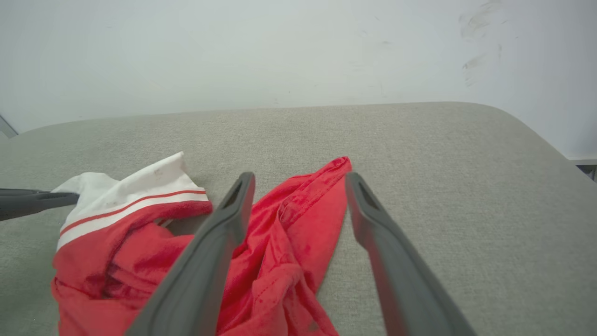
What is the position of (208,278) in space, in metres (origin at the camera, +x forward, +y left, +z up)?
(0.062, 0.024, -0.031)

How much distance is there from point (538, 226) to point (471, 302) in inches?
4.55

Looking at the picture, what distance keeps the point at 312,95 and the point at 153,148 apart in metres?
0.391

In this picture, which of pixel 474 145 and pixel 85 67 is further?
pixel 85 67

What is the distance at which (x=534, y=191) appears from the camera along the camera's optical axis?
0.240 meters

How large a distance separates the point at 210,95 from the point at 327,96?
0.315m

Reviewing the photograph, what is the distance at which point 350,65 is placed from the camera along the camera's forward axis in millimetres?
542

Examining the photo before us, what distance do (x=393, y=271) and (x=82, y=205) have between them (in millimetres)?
248

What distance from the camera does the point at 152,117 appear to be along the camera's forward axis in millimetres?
472

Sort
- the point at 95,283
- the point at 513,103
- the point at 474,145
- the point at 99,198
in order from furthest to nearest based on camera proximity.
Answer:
the point at 513,103 → the point at 474,145 → the point at 99,198 → the point at 95,283

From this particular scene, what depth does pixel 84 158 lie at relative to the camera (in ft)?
1.160

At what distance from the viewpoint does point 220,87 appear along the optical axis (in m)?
0.601

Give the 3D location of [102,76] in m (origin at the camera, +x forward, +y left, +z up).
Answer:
(0.607, 0.534, 0.242)

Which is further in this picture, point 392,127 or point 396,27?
point 396,27

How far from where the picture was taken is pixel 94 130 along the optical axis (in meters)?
0.441

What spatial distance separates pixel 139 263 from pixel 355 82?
1.819ft

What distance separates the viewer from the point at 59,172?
1.087ft

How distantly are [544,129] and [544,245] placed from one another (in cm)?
63.0

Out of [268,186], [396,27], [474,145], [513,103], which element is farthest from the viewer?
[513,103]

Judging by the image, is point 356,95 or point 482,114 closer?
point 482,114

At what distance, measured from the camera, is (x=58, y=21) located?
520 mm

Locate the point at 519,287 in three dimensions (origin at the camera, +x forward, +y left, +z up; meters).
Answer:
(0.172, -0.178, -0.098)

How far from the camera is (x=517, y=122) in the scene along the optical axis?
14.26 inches
